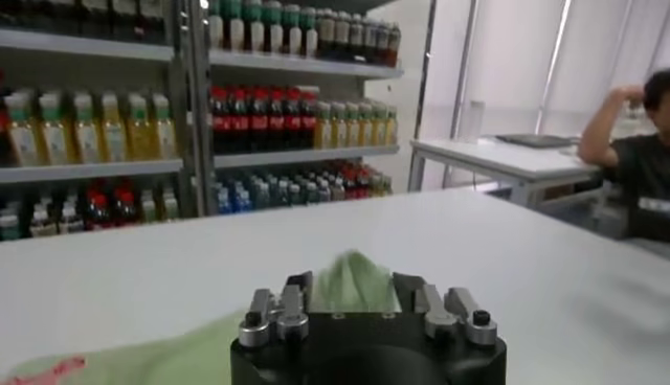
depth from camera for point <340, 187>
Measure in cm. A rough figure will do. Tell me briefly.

From the viewpoint of this photo, point <340, 187> is 156 centimeters away.

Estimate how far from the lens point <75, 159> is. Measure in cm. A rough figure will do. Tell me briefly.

From the lens, point <75, 159> is about 104 centimeters away.

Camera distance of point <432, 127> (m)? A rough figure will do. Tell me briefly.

Point <432, 127> appears at a camera distance of 2.65 meters.

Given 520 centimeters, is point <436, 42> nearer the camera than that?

yes

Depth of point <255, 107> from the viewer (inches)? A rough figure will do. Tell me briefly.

The camera sees point <255, 107> at a depth of 51 inches.

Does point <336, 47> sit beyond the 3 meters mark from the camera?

no

